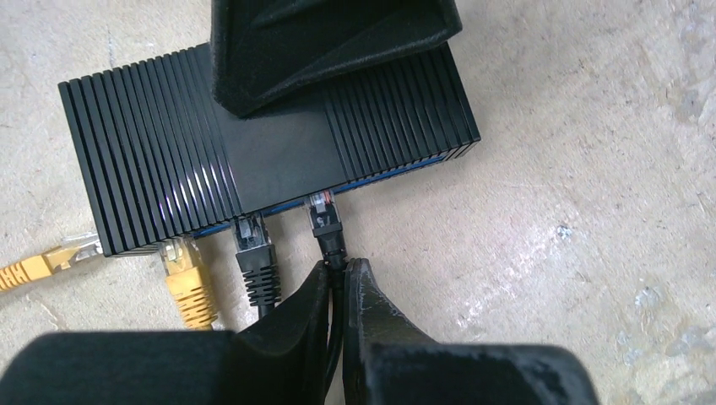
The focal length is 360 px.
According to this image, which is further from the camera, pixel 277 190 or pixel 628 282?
pixel 628 282

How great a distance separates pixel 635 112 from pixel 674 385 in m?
0.118

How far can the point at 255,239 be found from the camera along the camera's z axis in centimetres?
13.5

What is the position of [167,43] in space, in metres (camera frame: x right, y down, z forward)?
(-0.086, -0.071, 0.158)

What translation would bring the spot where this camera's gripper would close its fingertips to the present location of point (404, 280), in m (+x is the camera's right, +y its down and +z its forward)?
(0.025, 0.007, 0.004)

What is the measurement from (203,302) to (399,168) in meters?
0.090

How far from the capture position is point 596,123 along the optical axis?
159 mm

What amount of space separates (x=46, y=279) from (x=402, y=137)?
0.158 meters

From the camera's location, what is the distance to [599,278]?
0.154 metres

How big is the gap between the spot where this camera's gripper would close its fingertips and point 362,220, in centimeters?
2.0

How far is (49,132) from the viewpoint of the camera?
0.154 meters

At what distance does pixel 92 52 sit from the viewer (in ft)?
0.516

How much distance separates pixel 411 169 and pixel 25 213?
0.536 feet

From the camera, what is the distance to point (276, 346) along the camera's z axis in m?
0.069

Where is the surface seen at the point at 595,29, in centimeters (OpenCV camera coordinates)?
(10.5, -7.9, 16.2)

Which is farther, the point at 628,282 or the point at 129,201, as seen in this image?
the point at 628,282

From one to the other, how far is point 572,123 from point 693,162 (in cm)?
5.6

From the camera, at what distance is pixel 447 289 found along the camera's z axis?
0.153m

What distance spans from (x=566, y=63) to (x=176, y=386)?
186mm

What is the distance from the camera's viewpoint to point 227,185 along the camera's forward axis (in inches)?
4.94

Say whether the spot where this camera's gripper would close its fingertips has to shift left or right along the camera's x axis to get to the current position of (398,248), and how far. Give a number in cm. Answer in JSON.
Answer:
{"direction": "right", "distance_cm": 2.2}

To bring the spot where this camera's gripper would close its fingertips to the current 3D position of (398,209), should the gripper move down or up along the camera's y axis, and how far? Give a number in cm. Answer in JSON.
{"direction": "up", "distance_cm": 2.3}

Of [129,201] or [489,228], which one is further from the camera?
[489,228]

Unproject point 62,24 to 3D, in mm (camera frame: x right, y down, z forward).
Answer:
(-132, -80, 158)

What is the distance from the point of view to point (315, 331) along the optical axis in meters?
0.082
